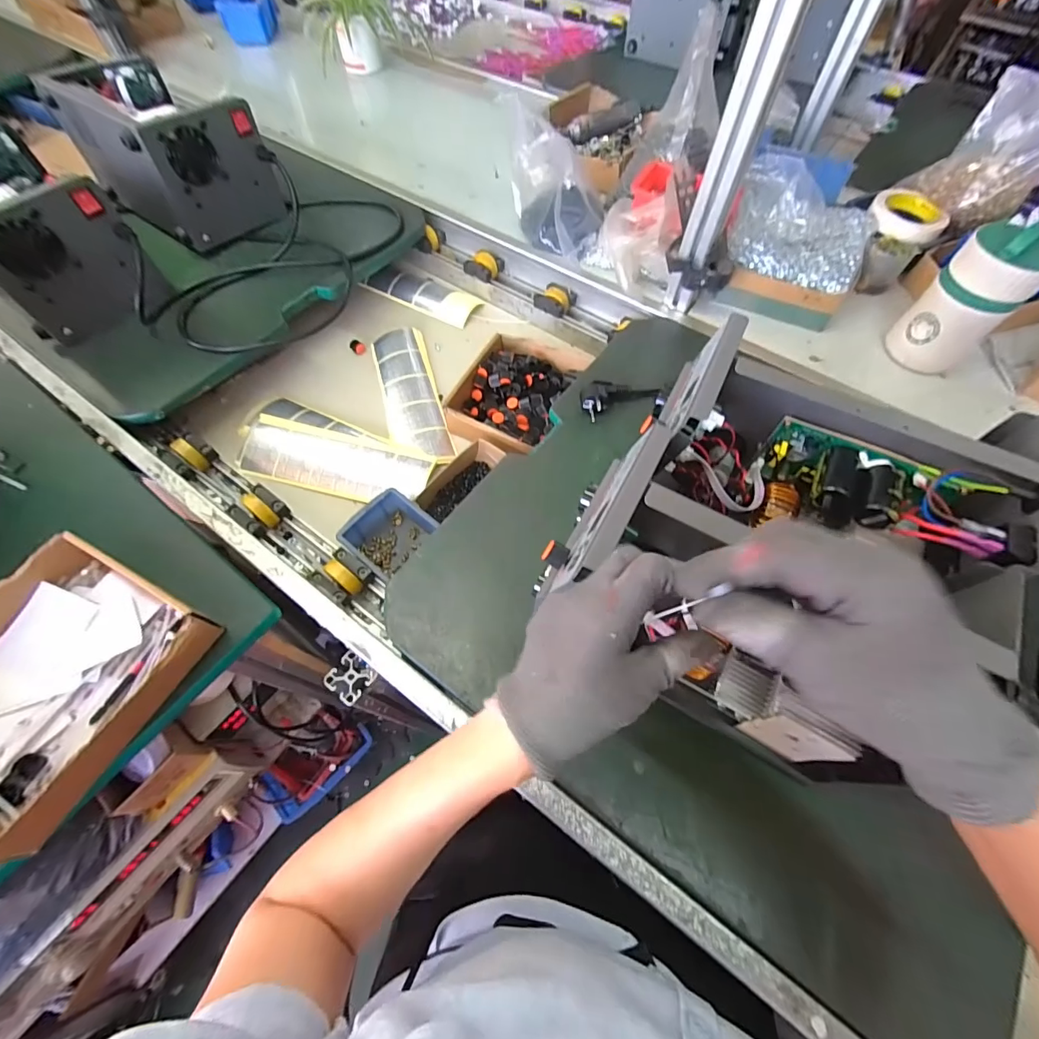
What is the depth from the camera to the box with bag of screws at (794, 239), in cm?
67.9
